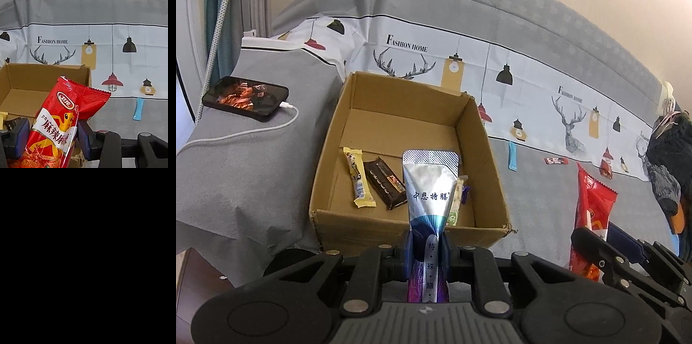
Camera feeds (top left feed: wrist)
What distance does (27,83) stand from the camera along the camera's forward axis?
2.041 feet

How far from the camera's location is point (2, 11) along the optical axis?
31.18 inches

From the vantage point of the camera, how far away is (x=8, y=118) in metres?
0.512

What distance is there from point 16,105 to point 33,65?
137mm

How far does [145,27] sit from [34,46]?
0.467 metres

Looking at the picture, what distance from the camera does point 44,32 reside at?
2.505 feet

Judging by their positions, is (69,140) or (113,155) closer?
(113,155)

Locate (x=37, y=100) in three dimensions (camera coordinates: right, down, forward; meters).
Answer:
(-0.147, 0.054, 0.591)

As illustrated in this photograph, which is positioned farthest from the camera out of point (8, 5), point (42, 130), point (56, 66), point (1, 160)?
point (8, 5)

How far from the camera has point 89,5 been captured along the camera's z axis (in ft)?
2.469

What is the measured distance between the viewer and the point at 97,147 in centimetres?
9.6

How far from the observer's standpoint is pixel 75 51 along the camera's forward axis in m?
0.772

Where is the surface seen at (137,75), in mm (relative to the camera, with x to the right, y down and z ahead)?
(205, -31, 709)

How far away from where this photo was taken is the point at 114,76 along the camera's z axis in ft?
2.348

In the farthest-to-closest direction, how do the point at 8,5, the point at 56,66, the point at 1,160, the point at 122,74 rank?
the point at 8,5 → the point at 122,74 → the point at 56,66 → the point at 1,160

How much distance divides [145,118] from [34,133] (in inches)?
19.67

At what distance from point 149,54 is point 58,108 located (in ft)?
2.165

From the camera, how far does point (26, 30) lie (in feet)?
2.539

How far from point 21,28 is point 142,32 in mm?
526

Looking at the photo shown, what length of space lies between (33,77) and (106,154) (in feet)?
1.844

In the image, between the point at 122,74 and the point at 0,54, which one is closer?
the point at 0,54

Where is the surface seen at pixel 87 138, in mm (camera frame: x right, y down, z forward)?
(3, 31, 106)

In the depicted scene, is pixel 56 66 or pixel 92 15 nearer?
pixel 56 66
